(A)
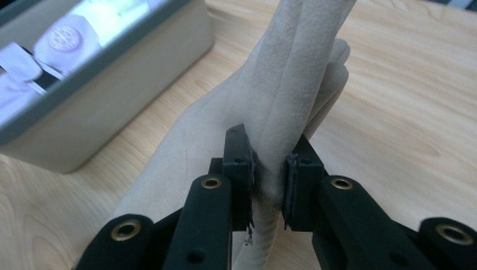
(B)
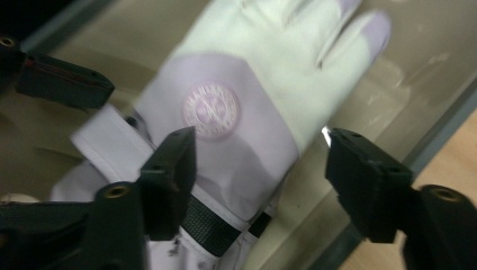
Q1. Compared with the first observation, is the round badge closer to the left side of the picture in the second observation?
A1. No.

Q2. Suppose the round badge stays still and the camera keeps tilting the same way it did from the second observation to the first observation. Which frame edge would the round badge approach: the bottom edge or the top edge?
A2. The top edge.

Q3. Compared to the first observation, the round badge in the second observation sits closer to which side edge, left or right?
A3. Right.

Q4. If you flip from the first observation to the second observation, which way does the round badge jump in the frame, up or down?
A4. Down.

